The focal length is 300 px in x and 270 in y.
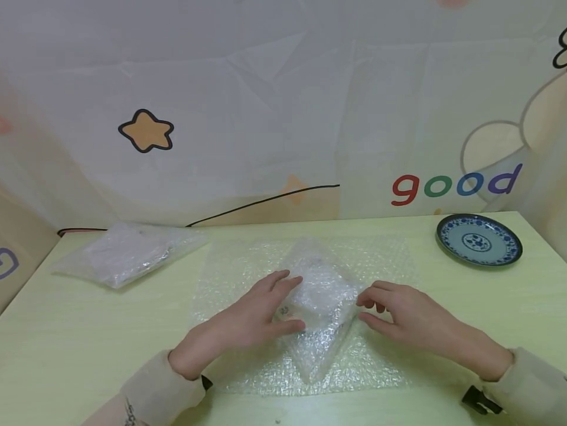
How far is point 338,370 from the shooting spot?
0.420m

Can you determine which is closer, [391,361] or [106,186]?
[391,361]

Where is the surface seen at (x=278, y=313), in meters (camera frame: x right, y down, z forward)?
(-0.007, 0.174, 0.473)

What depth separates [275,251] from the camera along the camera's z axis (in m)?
0.599

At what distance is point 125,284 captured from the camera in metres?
0.549

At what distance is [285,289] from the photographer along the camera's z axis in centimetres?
43.6

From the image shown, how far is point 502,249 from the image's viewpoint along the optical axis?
0.557 metres

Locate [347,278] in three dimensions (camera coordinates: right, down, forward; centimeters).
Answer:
(11.4, 12.9, 53.0)

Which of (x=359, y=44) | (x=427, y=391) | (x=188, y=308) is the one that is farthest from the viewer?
(x=188, y=308)

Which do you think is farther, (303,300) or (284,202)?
(284,202)

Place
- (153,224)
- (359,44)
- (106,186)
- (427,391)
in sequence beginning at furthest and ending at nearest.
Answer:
(153,224)
(106,186)
(359,44)
(427,391)

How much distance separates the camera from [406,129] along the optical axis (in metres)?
0.537

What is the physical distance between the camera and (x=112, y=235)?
0.622 meters

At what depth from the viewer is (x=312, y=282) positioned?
19.28 inches

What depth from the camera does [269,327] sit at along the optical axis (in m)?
0.389

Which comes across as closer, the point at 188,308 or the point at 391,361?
the point at 391,361

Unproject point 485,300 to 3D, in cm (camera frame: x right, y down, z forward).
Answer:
(32.6, 15.7, 47.4)

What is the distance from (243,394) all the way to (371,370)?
0.587ft

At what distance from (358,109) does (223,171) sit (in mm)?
272

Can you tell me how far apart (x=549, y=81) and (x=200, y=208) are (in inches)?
26.19

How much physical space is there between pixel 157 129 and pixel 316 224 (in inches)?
14.62

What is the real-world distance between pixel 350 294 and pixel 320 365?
12.0 centimetres

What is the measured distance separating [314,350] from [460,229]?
408 millimetres
